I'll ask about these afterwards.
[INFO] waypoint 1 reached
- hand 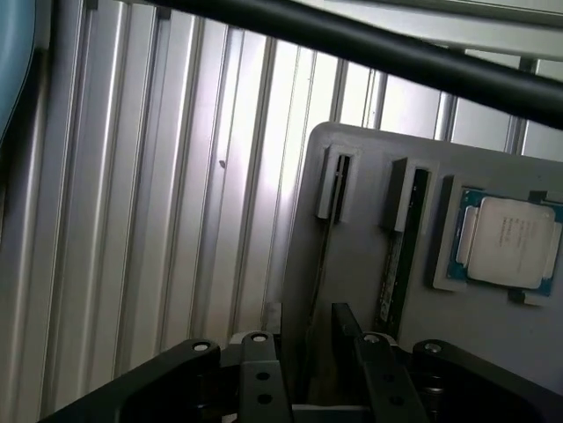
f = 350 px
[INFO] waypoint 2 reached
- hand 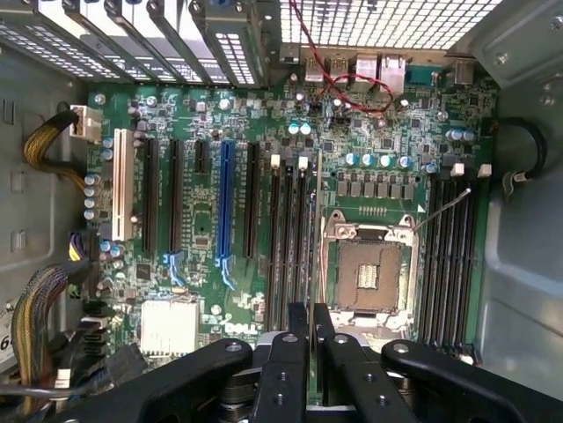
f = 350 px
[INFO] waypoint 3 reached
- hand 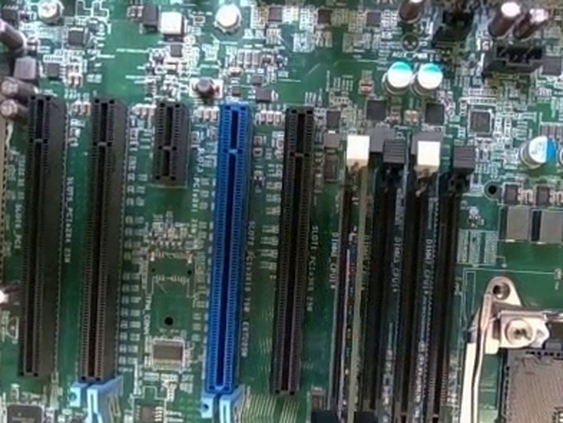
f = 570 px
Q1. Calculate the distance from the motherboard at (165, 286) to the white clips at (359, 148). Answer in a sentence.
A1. It's about 77 mm.

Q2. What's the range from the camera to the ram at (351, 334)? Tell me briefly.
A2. Maybe 175 mm.

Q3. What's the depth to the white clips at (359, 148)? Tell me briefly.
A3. Approximately 166 mm.

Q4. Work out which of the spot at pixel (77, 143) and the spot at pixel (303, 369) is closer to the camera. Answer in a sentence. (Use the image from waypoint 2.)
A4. That would be the spot at pixel (303, 369).

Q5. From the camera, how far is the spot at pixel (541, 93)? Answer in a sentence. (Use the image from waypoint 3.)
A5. It's about 182 mm away.

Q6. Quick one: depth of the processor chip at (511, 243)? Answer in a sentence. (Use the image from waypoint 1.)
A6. I'd say 169 mm.

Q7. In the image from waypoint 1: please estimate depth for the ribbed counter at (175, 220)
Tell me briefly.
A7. Around 195 mm.

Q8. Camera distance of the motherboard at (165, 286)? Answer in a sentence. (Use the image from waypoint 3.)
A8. It's about 186 mm away.

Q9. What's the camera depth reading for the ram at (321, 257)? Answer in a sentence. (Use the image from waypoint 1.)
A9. I'd estimate 183 mm.

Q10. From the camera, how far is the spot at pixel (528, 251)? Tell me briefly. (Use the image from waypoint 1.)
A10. About 169 mm.

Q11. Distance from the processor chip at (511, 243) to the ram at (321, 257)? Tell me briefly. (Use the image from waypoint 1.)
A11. Straight line: 94 mm.

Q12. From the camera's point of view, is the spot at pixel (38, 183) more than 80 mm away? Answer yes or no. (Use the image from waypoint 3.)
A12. yes

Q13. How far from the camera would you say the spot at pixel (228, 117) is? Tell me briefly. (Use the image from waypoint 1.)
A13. Roughly 191 mm from the viewpoint.

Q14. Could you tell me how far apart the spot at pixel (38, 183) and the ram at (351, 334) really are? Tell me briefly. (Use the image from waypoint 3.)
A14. About 111 mm apart.

